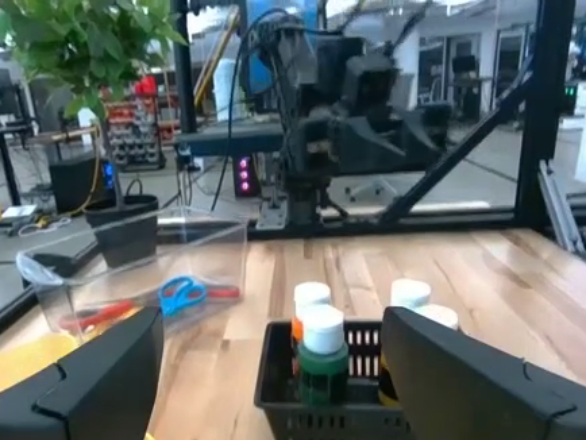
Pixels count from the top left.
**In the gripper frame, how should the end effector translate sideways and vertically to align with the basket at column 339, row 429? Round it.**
right: 6 cm, down: 15 cm

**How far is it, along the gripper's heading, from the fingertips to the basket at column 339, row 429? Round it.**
approximately 13 cm

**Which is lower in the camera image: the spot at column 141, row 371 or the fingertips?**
the spot at column 141, row 371

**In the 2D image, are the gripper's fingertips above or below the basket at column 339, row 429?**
above

